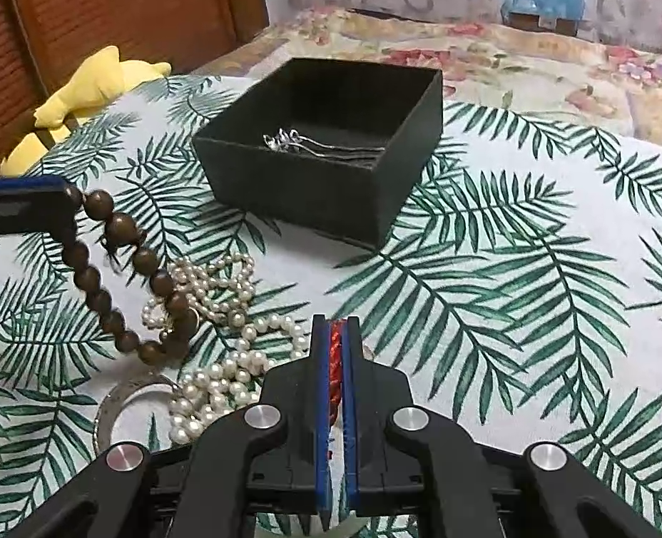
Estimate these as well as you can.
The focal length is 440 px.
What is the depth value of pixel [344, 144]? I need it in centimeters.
33.2 cm
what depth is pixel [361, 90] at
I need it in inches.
12.5 in
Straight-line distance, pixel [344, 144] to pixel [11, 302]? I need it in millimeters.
288 mm
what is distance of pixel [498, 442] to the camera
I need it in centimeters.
17.0 cm
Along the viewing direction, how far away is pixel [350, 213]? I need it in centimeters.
24.2 cm
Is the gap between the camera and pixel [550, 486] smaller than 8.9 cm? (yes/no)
Yes
